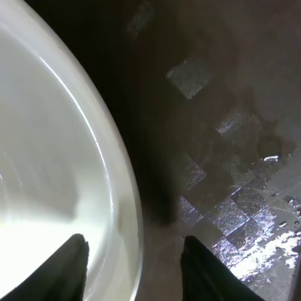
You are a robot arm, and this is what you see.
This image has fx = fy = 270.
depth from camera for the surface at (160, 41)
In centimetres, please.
Approx. 9.2 cm.

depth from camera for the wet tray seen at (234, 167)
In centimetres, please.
Approx. 10.3 cm.

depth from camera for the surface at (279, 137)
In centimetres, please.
Approx. 9.9 cm.

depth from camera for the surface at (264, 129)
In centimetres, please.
Approx. 9.9 cm.

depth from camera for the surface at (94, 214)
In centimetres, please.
Approx. 10.8 cm.

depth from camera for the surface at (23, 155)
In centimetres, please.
Approx. 10.2 cm.

